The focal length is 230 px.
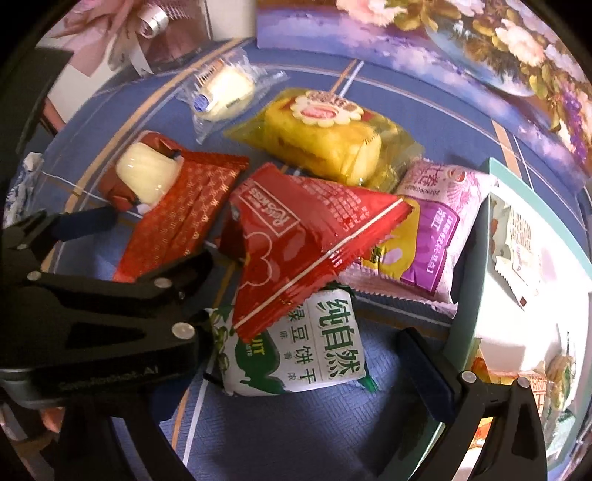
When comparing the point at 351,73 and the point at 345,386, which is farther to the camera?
the point at 351,73

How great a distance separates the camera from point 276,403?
3.86 inches

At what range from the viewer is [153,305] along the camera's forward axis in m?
0.067

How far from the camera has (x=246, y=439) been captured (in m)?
0.091

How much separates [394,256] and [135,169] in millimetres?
150

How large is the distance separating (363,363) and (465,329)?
2.30 inches

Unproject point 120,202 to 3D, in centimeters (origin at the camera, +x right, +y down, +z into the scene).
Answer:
(-12.6, -4.1, 12.0)

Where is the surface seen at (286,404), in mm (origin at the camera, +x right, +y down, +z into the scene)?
(-7, 73, 98)

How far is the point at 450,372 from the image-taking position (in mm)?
64

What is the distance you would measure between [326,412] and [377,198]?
0.335ft

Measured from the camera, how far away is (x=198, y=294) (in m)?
0.117

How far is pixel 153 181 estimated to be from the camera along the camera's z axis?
0.113 metres

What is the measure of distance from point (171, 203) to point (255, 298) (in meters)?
0.096

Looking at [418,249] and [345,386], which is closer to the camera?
[418,249]

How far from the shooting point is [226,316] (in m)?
0.089

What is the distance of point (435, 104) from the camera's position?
17.5 cm

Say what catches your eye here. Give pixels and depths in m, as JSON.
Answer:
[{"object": "red Rose Kiss pack", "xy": [303, 244], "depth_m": 0.071}]

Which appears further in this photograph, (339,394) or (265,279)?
(339,394)
